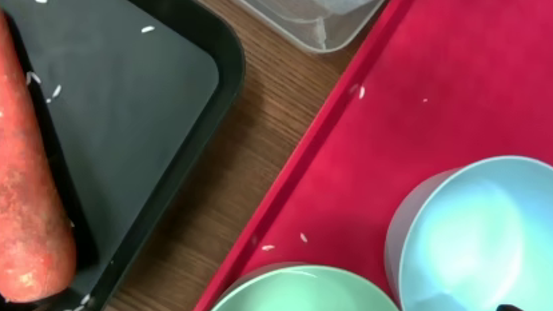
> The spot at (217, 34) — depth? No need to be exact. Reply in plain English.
The distance from the camera to the spot at (217, 34) comes out to 22 centimeters.
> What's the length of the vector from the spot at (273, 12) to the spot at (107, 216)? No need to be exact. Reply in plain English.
From the spot at (273, 12) to the spot at (107, 216) it is 15 centimeters.
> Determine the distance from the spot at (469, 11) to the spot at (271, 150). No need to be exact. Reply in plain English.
The spot at (469, 11) and the spot at (271, 150) sit about 15 centimeters from each other.
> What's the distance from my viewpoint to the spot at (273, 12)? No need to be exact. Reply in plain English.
The distance from the camera to the spot at (273, 12) comes out to 25 centimeters.
